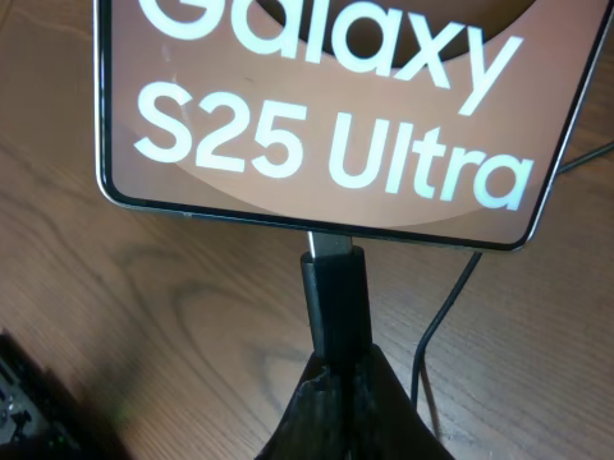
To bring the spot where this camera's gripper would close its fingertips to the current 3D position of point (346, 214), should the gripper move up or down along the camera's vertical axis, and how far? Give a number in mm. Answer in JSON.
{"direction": "up", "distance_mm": 37}

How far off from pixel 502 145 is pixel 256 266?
31.4 cm

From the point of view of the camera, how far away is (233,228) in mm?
390

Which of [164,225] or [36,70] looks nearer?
[164,225]

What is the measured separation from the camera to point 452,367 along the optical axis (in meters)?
0.273

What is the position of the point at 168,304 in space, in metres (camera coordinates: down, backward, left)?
(0.073, -0.413, 0.133)

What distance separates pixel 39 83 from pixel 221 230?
16.87 inches

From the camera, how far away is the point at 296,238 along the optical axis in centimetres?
35.4

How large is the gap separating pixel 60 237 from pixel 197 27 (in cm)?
54.2

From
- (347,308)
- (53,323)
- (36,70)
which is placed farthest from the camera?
(36,70)

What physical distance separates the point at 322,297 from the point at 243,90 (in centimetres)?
4.2

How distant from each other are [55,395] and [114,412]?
0.098m

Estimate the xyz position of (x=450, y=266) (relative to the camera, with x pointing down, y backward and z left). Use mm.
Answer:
(26, -286, -102)

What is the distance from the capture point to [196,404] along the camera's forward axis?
374 mm

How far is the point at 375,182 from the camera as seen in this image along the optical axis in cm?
6.9

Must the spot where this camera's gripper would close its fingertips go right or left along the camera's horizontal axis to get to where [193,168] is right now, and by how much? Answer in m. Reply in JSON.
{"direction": "left", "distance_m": 0.024}

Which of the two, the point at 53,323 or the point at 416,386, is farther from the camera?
the point at 53,323

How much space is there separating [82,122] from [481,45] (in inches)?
22.98

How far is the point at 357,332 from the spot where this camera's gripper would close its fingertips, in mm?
17

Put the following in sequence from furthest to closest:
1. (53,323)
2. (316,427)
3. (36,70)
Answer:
(36,70), (53,323), (316,427)

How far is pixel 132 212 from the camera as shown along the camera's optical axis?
465 mm

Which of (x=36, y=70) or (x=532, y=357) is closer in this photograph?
(x=532, y=357)

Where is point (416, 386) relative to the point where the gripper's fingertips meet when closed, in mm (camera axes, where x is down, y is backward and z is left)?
(74, -188, -70)

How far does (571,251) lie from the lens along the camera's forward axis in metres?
0.250

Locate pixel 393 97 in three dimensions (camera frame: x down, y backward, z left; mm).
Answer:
(-21, -64, -14)

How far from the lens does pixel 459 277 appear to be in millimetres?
280

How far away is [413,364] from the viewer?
286 mm
